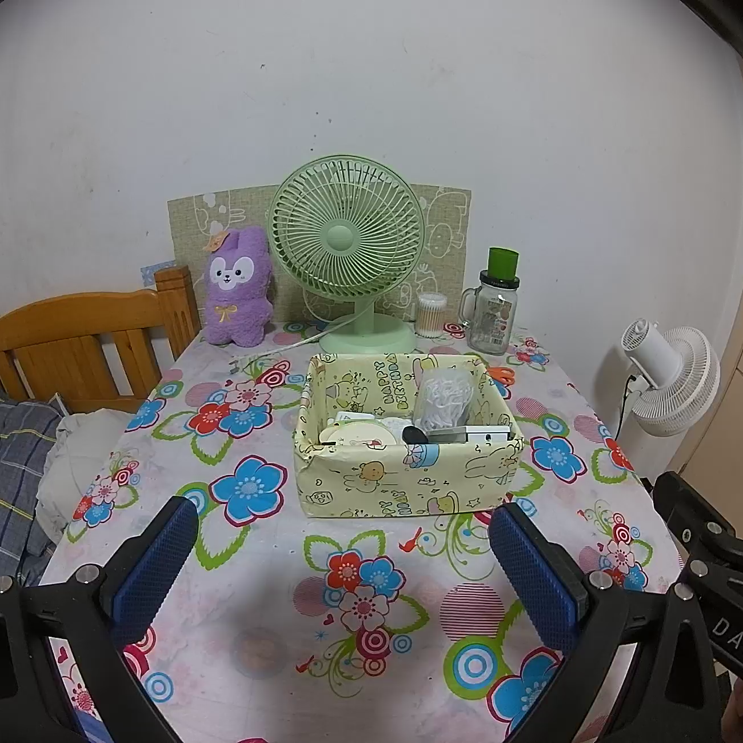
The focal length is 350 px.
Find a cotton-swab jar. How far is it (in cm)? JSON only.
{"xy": [431, 303], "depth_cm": 61.4}
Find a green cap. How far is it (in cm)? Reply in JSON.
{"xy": [501, 264], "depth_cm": 50.6}
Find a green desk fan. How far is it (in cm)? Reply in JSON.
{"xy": [345, 223], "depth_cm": 40.6}
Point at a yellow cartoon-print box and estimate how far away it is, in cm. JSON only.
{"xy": [348, 480], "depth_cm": 28.9}
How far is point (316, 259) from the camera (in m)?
0.448
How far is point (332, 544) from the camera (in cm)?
30.7
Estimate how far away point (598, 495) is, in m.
0.322
